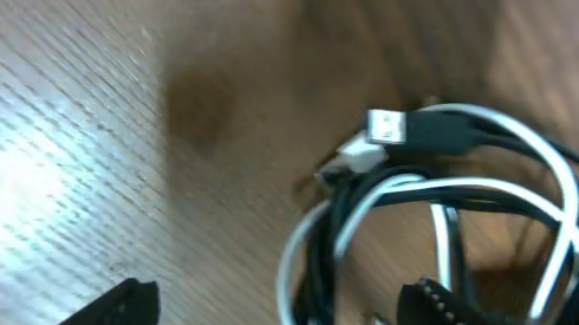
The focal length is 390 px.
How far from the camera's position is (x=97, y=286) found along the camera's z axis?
0.138m

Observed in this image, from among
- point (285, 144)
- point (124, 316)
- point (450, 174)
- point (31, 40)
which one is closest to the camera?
point (124, 316)

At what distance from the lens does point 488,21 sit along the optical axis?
155 mm

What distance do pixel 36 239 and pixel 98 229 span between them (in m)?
0.020

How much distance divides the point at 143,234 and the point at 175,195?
19mm

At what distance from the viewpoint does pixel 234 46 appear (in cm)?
13.0

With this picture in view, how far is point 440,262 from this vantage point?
179 mm

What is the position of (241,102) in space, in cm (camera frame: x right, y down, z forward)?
(-1.7, -2.1, 13.6)

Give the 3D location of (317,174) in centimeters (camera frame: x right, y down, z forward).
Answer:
(1.1, 0.5, 15.1)

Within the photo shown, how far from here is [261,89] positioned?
137mm

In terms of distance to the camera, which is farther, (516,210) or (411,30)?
(516,210)

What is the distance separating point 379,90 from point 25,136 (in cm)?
12.4

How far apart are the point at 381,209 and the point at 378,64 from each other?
60mm

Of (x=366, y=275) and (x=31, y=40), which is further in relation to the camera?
(x=366, y=275)

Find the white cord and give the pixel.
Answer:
(567, 182)

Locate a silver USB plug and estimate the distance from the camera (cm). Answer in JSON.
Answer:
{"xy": [385, 127], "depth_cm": 14.1}

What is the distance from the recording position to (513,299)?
19.9cm

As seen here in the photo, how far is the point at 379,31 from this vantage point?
0.143 meters

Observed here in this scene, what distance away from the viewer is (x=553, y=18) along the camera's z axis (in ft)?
0.534
